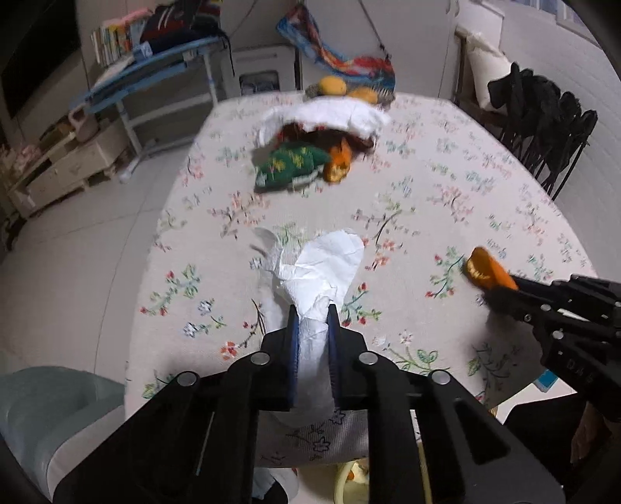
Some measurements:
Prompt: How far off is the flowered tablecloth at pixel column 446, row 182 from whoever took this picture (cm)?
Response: ~21.8 centimetres.

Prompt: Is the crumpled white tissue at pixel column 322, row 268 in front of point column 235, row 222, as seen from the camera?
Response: Yep.

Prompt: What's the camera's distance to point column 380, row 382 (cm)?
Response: ~6.4 centimetres.

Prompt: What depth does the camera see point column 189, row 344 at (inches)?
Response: ~5.0 inches.

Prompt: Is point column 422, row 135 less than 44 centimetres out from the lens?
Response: Yep.

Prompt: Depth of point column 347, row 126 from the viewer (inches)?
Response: ~7.9 inches.

